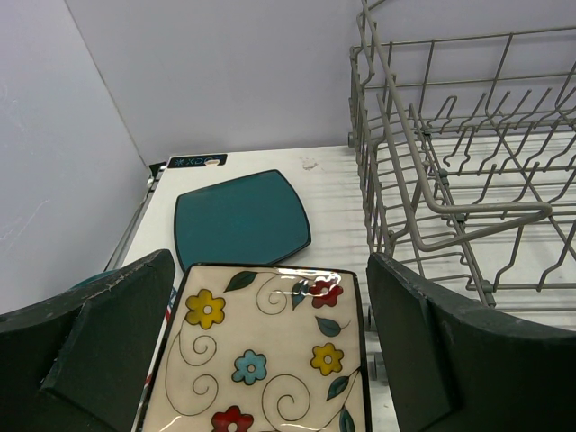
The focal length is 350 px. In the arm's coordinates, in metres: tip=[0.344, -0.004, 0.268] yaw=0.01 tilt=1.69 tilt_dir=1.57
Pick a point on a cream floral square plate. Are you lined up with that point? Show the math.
Cream floral square plate: at (265, 353)
Going straight down, the gripper lands at: (302, 430)
Offset right in the picture ≈ -0.036 m
Offset up in the picture ≈ 0.072 m
Picture right, in the arm's axes = (cos(yaw), sin(yaw)) = (cos(0.01), sin(0.01)) = (1.000, 0.010)
Picture up, in the arm's axes = (-sin(yaw), cos(yaw)) = (-0.010, 1.000)
Move = offset right × picture right + offset up × picture up = -0.036 × (1.000, 0.010) + 0.072 × (-0.010, 1.000) = (-0.037, 0.072) m
Target = tip + move = (0.344, -0.004) + (-0.037, 0.072) = (0.307, 0.068) m
Length of the move = √((-0.037)² + 0.072²) = 0.081 m
Lined up (within 0.02 m)? 0.081 ≥ 0.02, so no
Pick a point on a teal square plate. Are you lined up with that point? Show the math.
Teal square plate: at (248, 220)
Going straight down, the gripper lands at: (302, 430)
Offset right in the picture ≈ -0.067 m
Offset up in the picture ≈ 0.268 m
Picture right, in the arm's axes = (cos(yaw), sin(yaw)) = (cos(0.01), sin(0.01)) = (1.000, 0.010)
Picture up, in the arm's axes = (-sin(yaw), cos(yaw)) = (-0.010, 1.000)
Move = offset right × picture right + offset up × picture up = -0.067 × (1.000, 0.010) + 0.268 × (-0.010, 1.000) = (-0.070, 0.267) m
Target = tip + move = (0.344, -0.004) + (-0.070, 0.267) = (0.274, 0.263) m
Length of the move = √((-0.070)² + 0.267²) = 0.276 m
Lined up (within 0.02 m)? 0.276 ≥ 0.02, so no
